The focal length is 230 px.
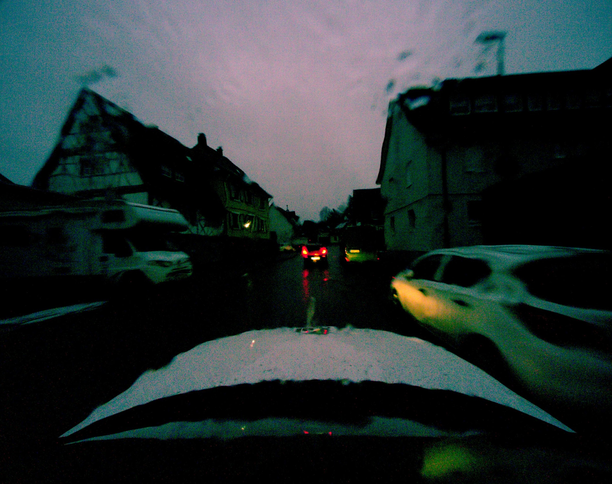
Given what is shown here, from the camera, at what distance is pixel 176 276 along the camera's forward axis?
7.57 meters

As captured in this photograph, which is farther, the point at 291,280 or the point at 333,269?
the point at 333,269

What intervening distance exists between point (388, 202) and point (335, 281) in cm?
1075

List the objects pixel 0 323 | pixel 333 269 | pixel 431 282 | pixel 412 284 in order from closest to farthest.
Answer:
pixel 431 282 → pixel 412 284 → pixel 0 323 → pixel 333 269

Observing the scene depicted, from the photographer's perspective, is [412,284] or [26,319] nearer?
[412,284]

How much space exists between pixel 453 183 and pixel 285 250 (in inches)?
1015

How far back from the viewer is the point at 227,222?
20.5 meters

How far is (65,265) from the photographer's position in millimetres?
7083

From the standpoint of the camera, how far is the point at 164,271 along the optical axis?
718cm

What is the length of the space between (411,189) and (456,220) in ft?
9.97

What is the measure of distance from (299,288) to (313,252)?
728 centimetres

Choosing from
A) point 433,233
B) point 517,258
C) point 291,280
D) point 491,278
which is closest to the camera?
point 517,258

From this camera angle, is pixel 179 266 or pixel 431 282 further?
pixel 179 266

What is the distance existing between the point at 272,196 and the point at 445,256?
2809 centimetres

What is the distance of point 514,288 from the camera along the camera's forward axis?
2040 mm

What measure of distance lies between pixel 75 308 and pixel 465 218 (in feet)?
46.7

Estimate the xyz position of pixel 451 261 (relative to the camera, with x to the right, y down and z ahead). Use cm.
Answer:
(191, 28, 310)

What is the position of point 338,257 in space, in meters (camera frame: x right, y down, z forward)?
(1.62, 0.98, 13.03)

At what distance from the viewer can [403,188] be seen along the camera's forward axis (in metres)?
14.1

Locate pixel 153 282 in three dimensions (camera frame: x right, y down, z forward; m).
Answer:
(-4.80, 1.25, 7.01)

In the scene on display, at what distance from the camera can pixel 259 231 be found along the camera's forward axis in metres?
27.2

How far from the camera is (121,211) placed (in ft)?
22.6

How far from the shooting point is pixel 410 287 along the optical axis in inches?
154
